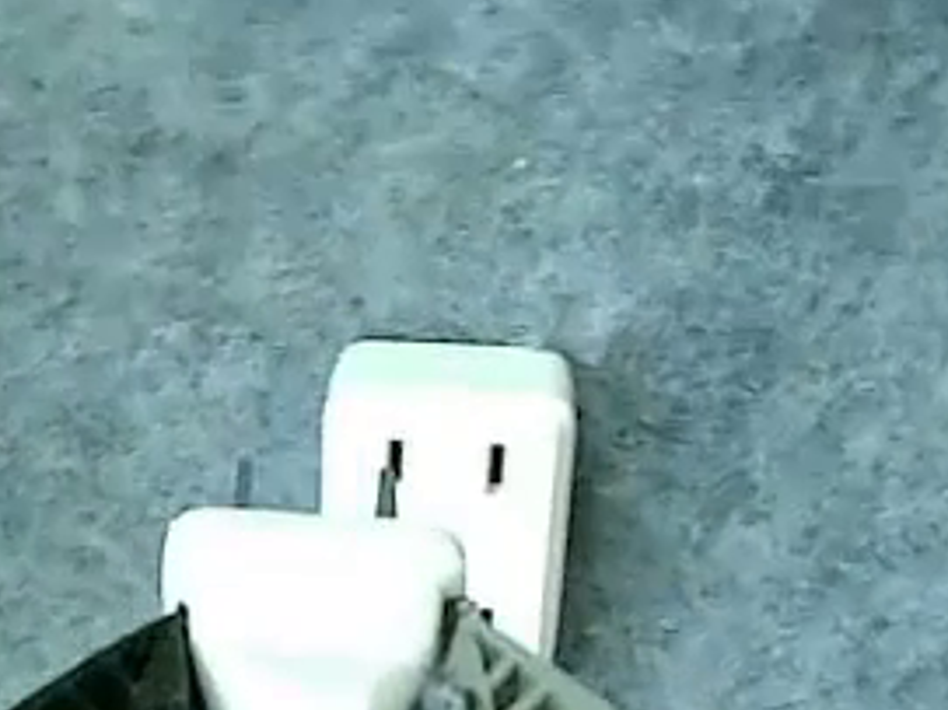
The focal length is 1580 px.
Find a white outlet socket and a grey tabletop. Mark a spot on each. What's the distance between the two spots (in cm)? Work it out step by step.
White outlet socket: pixel (449, 470), depth ≈ 18.6 cm
Grey tabletop: pixel (928, 134), depth ≈ 18.8 cm
Offset in the image plane ≈ 6.9 cm
Depth offset = 18.8 - 18.6 = 0.2 cm
Straight-line distance = √(offset in the image plane² + depth offset²) = √(6.9² + 0.2²) = 6.9 cm
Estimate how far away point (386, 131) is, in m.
0.191
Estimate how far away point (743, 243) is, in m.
0.193
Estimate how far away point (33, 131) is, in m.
0.193
